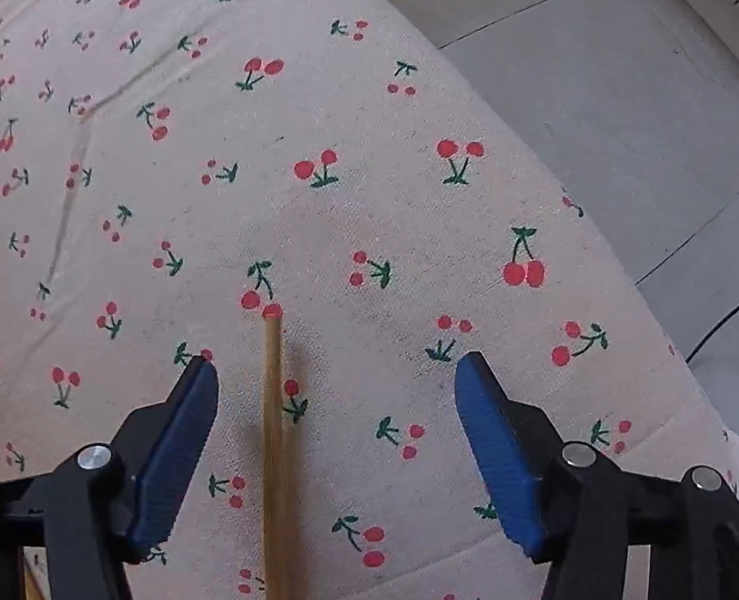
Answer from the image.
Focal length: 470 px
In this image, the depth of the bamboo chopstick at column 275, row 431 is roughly 128 mm.
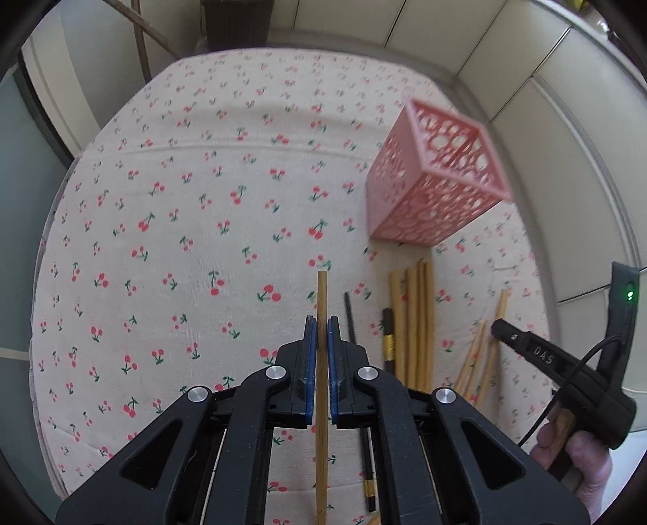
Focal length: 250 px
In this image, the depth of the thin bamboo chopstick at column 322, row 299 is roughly 127 mm.
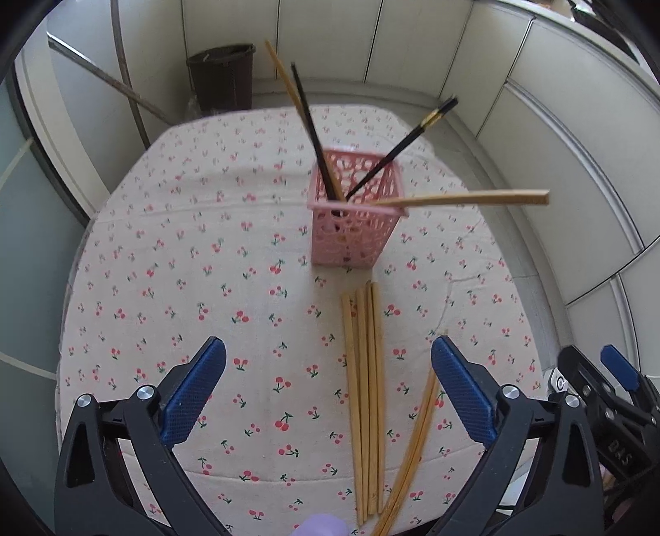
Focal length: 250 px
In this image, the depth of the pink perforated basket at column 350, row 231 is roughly 210 mm.
